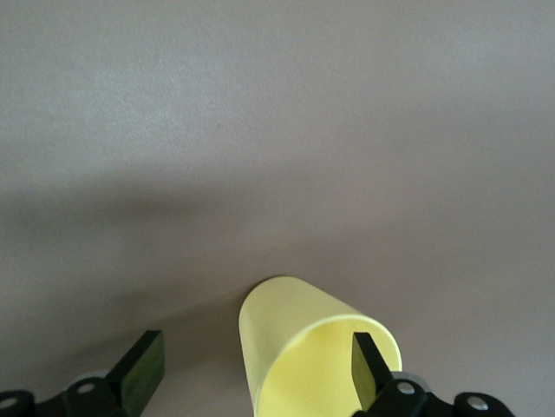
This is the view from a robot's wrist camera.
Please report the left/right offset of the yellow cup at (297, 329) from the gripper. 1.8 cm right
